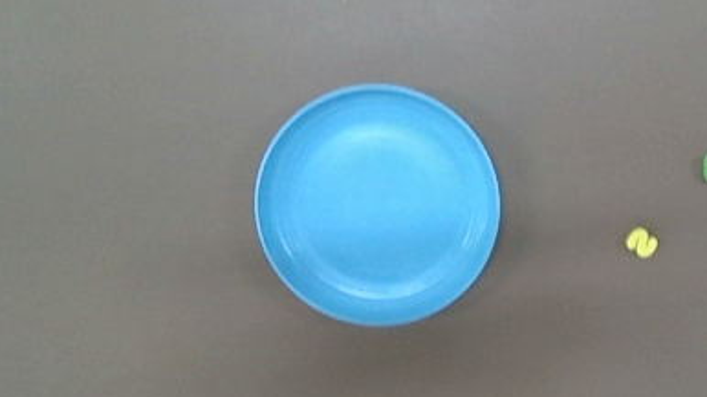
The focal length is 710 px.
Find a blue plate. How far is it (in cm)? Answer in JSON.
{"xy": [378, 205], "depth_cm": 59.4}
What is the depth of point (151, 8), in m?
0.571
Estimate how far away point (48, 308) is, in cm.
60.7
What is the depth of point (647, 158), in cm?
59.9
